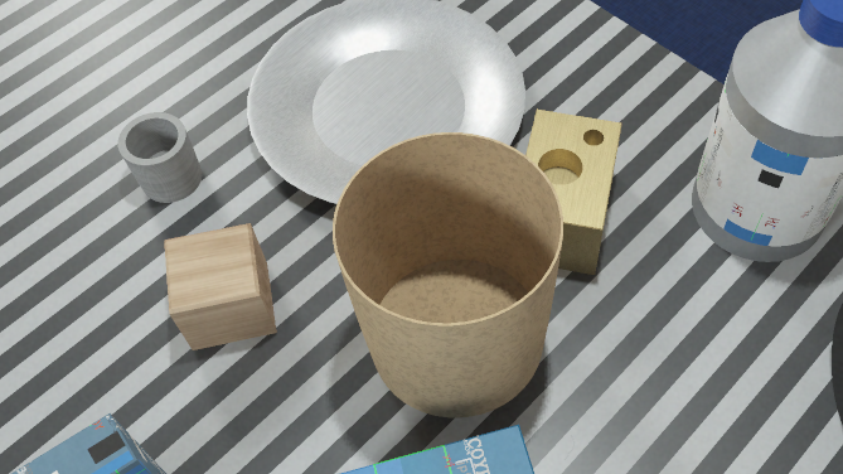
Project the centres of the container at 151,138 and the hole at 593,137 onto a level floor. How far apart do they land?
0.220 meters

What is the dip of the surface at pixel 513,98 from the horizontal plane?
12 deg

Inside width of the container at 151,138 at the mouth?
0.026 meters

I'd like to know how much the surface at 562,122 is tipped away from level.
0 deg

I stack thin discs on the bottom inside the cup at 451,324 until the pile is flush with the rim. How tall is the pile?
0.095 meters

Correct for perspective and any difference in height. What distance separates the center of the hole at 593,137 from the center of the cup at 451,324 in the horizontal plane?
0.110 meters

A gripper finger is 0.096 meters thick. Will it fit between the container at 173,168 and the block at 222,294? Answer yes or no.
no

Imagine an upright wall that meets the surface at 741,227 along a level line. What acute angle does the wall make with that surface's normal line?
90 deg

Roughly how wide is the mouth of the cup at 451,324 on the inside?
0.088 meters

